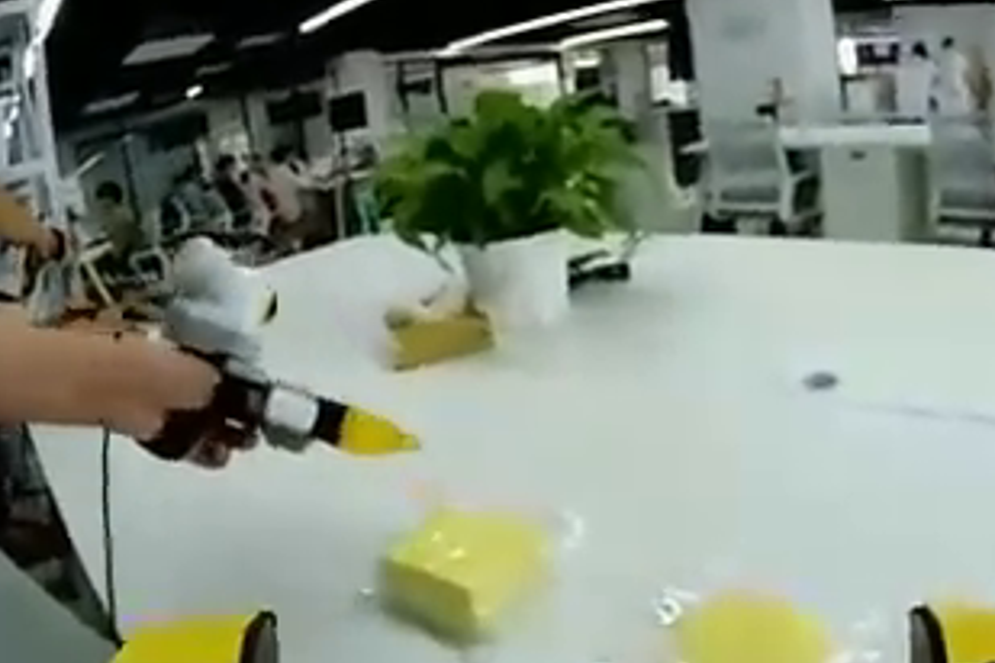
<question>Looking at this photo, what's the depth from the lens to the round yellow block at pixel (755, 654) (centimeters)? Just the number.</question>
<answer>28.5</answer>
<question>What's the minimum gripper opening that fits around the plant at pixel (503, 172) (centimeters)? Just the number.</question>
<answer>19.1</answer>
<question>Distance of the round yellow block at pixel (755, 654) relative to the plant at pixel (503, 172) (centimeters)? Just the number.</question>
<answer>65.0</answer>
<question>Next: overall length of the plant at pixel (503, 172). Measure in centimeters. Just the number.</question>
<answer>35.1</answer>
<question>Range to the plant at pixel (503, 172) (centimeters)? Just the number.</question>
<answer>81.0</answer>
